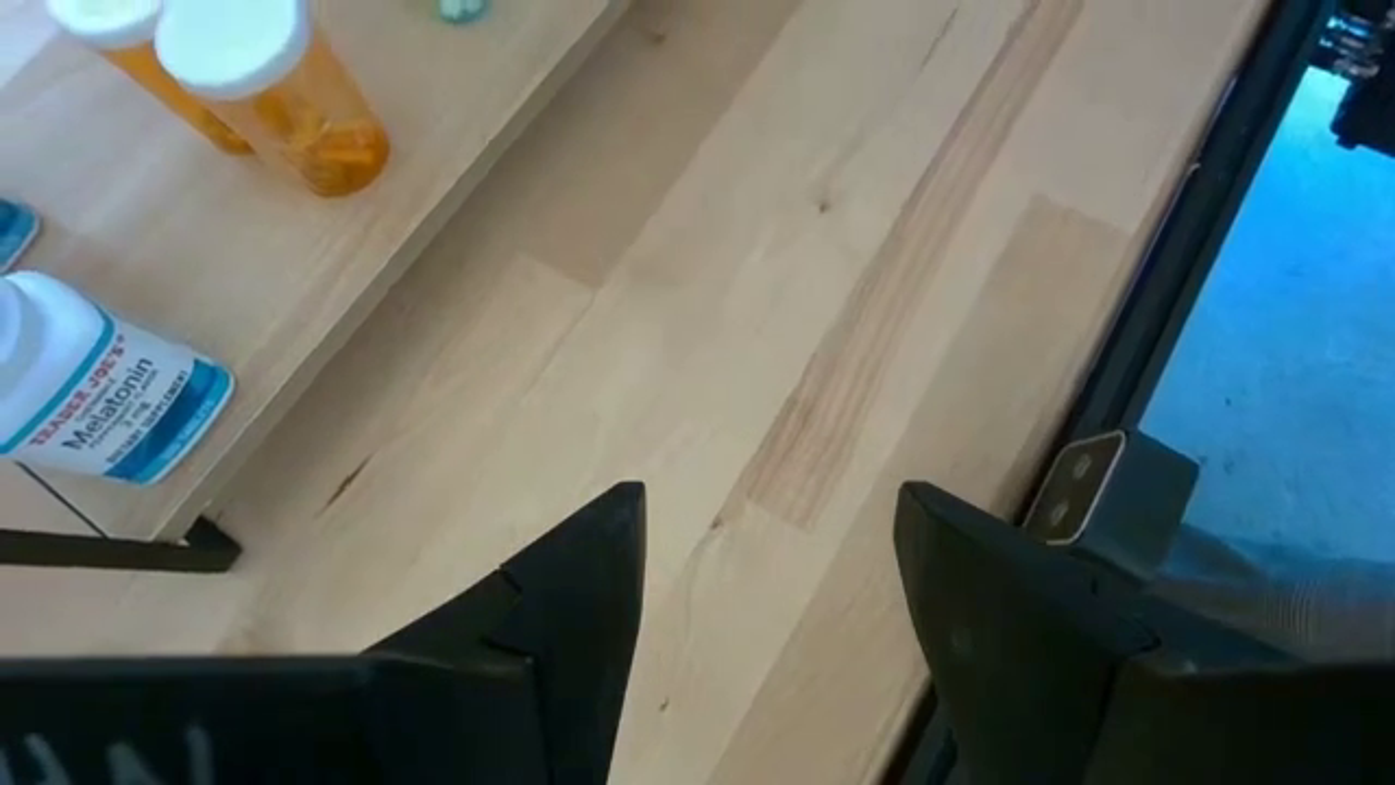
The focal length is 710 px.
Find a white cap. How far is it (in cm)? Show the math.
Location: (229, 42)
Edge pixels: (155, 50), (306, 50)
Apparent size = 306 - 155 = 151 px
Real size ~ 4.5 cm
Depth = focal length * real size / apparent size = 710 * 4.5 / 151 = 21.2 cm
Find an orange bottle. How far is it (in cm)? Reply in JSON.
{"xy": [123, 35], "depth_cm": 21.9}
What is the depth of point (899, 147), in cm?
32.0
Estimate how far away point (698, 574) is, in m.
0.272
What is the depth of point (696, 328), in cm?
29.9
